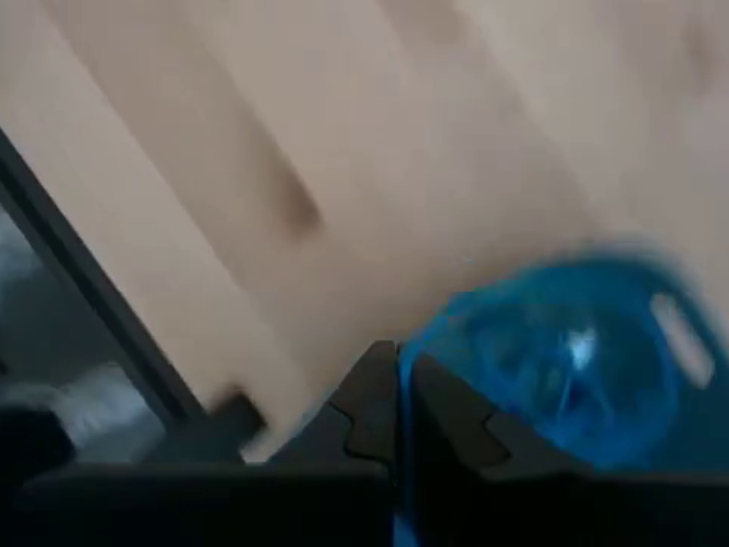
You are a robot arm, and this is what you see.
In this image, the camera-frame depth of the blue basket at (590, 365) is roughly 7.5 inches.
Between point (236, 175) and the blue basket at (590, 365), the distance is 6.3 inches.
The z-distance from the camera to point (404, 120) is 8.0 inches.
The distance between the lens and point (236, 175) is 8.1 inches.
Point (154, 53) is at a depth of 7.9 inches.
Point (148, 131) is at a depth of 8.0 inches.
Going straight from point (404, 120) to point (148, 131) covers 4.2 inches.
